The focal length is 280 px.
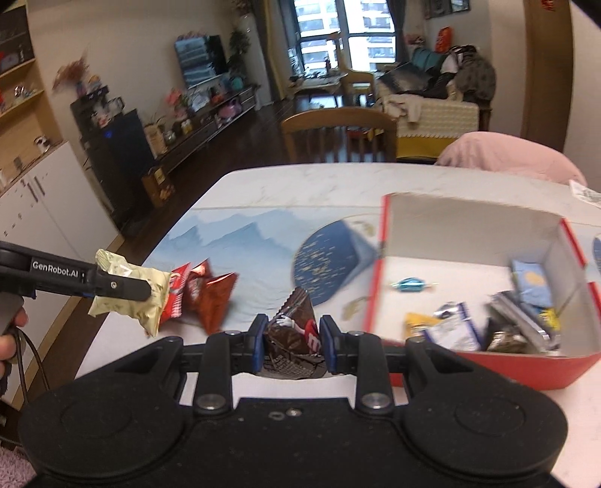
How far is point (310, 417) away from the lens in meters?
0.053

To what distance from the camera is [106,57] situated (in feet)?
5.498

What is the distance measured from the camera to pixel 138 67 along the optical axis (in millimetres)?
2077

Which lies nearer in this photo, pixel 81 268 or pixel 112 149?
pixel 81 268

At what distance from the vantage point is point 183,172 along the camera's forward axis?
2.735m

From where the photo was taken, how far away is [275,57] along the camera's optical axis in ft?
12.461

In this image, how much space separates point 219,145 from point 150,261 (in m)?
3.011

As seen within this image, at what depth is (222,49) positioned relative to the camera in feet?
10.862

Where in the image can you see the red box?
(379, 285)

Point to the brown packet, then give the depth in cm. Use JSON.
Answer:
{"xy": [295, 330], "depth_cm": 12.9}

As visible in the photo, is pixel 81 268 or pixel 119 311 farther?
pixel 119 311

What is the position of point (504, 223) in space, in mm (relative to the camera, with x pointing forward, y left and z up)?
(305, -286, 45)

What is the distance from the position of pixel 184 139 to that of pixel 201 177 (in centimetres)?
53.3

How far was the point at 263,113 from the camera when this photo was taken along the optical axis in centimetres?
394.8

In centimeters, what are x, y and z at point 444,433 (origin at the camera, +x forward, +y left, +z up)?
(4.2, -3.0, -3.5)

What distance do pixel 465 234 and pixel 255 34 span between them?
4.836m

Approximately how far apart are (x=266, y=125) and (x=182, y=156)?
1321 millimetres

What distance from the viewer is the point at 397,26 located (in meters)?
3.083

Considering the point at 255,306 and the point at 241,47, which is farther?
the point at 241,47
